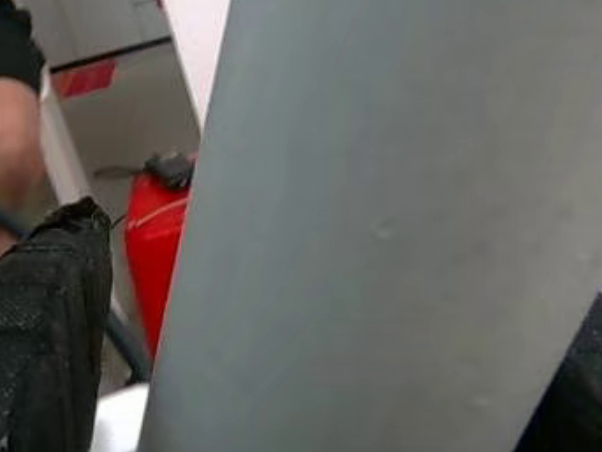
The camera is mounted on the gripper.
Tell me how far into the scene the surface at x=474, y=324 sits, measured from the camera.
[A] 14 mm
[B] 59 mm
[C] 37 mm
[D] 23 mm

[B] 59 mm

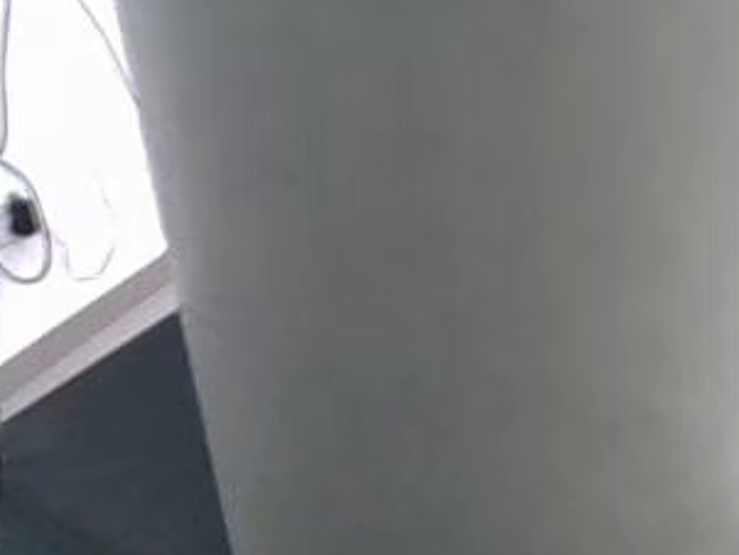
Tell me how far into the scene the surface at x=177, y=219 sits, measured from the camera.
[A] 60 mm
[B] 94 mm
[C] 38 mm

[A] 60 mm

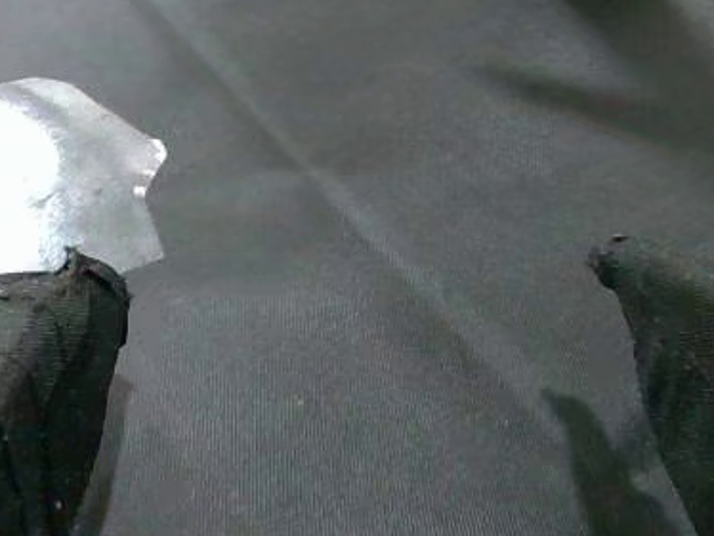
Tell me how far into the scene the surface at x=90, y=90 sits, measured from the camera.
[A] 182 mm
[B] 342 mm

[A] 182 mm

